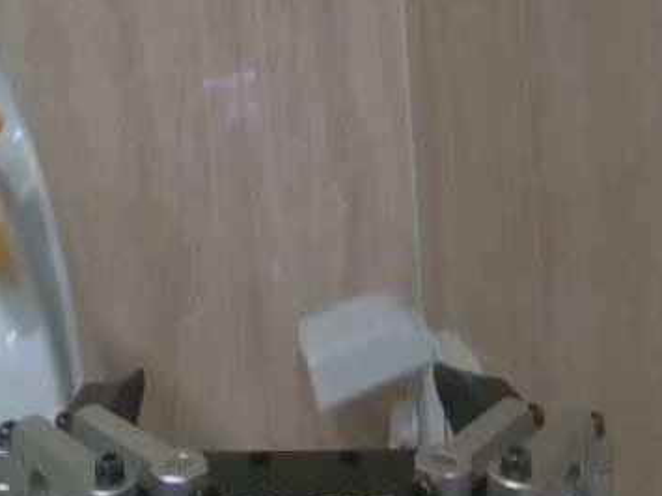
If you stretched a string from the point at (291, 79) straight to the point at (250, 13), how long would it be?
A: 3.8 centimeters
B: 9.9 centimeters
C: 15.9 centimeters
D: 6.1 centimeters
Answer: D
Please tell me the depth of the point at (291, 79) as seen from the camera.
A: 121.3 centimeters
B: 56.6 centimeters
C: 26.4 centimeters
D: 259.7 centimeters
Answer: B
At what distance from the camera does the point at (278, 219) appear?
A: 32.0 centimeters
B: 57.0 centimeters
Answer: B
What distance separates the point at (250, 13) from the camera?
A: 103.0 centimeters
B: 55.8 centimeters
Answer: B
